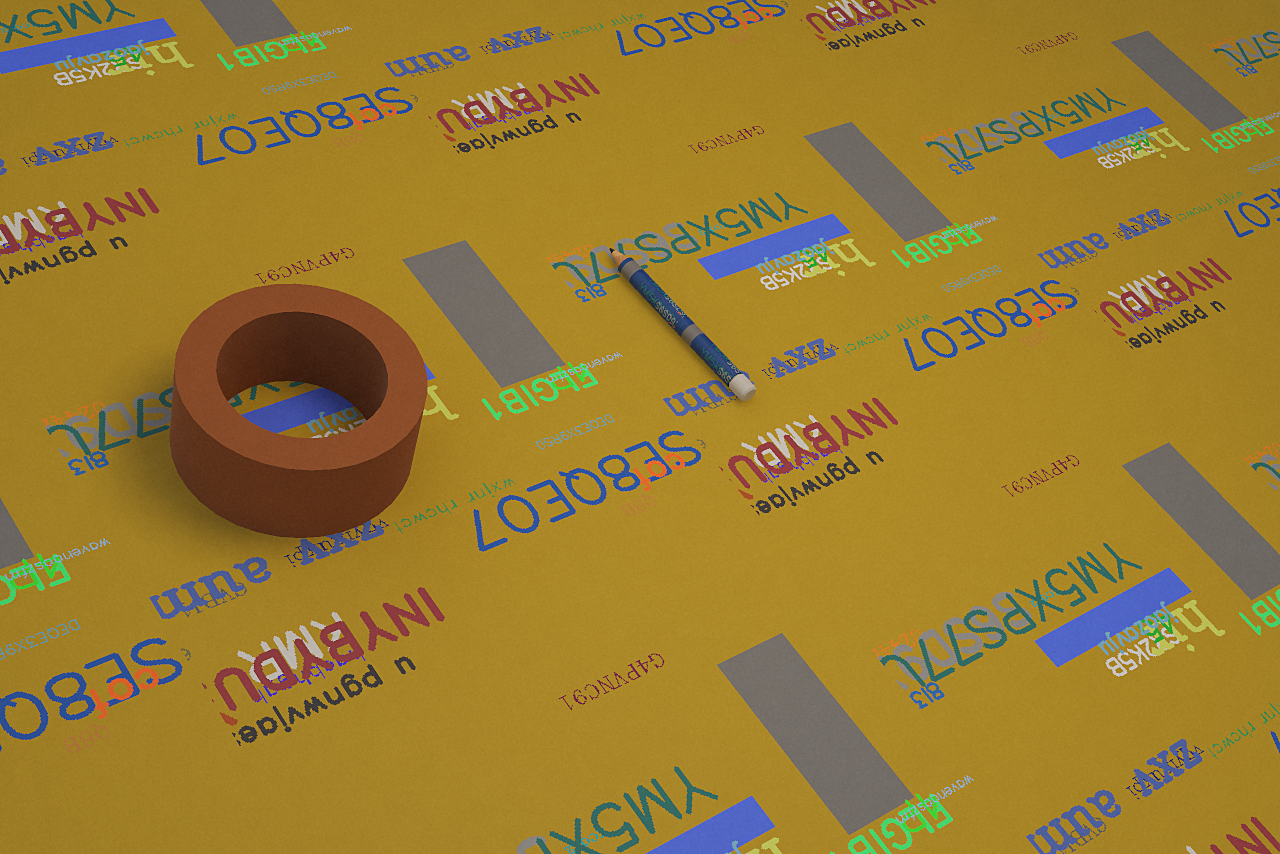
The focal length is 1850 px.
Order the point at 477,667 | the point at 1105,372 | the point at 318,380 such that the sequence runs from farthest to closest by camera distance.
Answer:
1. the point at 1105,372
2. the point at 318,380
3. the point at 477,667

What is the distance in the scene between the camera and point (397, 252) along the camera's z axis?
3.146ft

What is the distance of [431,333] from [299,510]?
0.150 metres

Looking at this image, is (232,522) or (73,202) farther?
(73,202)

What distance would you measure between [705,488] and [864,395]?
119 mm

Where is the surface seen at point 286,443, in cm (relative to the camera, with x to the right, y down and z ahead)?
(-15.2, 0.7, 79.8)

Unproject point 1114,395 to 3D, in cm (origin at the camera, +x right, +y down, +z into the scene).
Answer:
(26.0, -1.7, 101.5)

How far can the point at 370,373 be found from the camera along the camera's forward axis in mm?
860

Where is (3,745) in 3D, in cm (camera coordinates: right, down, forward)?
(-25.0, 12.5, 72.8)

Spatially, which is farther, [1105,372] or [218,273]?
[1105,372]

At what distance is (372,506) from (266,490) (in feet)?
0.176

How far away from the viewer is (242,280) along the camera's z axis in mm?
921

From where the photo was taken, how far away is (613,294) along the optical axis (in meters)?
0.976

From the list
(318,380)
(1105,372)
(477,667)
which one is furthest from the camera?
(1105,372)

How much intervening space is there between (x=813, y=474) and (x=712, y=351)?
0.084 metres

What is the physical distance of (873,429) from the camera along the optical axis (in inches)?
37.58

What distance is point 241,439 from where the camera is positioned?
793 mm

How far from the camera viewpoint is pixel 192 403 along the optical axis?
80.0 cm

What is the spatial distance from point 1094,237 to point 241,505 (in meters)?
0.553

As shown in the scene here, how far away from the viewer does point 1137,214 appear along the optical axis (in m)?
1.128

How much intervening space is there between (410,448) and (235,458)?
0.268ft

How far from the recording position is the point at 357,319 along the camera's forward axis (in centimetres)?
85.5

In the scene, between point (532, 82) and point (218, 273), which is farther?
point (532, 82)
